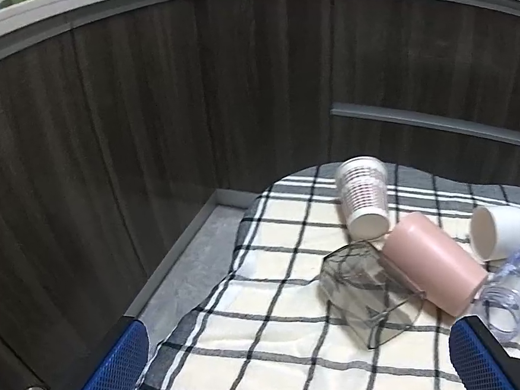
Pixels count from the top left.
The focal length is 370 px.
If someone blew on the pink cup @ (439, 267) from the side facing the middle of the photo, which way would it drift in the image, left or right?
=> right
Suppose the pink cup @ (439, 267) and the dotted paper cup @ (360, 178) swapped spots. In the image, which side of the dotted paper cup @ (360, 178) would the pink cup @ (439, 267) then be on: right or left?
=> left
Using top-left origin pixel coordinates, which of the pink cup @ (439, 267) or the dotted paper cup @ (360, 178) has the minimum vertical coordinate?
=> the dotted paper cup
